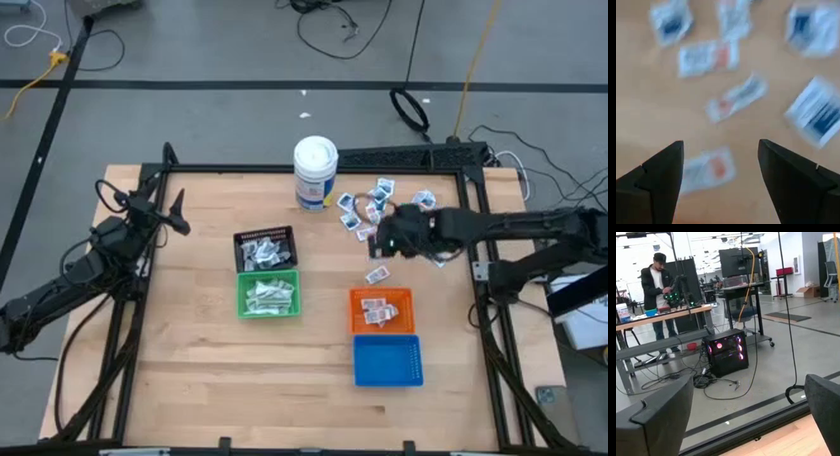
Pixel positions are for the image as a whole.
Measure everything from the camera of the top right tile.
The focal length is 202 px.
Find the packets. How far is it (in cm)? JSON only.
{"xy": [821, 112], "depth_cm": 19.3}
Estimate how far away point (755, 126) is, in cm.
20.6
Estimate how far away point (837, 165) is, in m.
0.190
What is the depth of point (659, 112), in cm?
22.6
